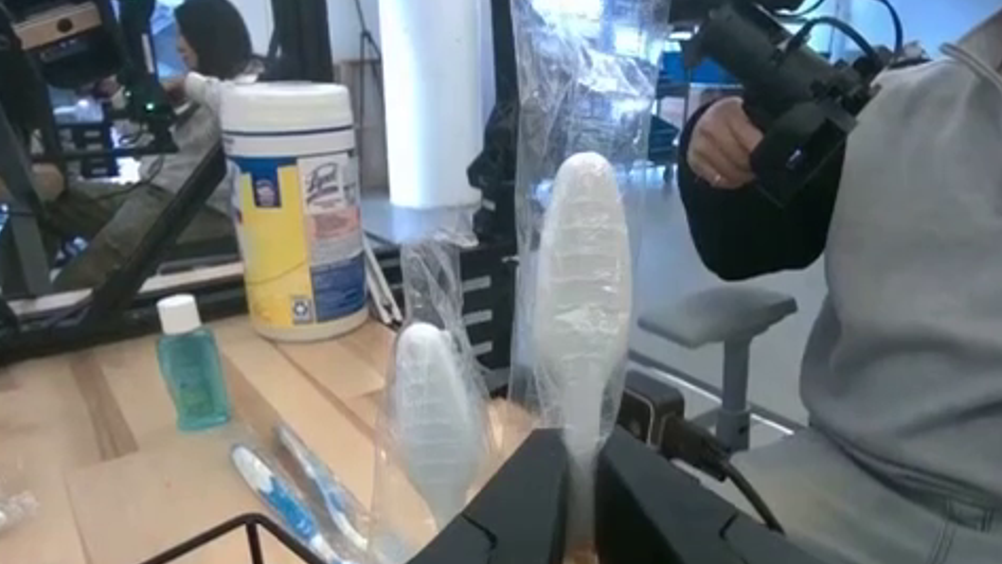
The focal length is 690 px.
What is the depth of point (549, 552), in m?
0.067
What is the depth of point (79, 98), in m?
0.308
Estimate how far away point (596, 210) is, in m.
0.102
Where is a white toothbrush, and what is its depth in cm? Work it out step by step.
Location: (583, 276)
Opposite edges: (535, 345), (626, 351)
Apparent span = √((626 − 535)² + (351 − 345)²) = 91 px
Real span ≈ 1.4 cm
Depth = focal length × real span ÷ apparent span = 690 × 1.4 ÷ 91 = 10.6 cm
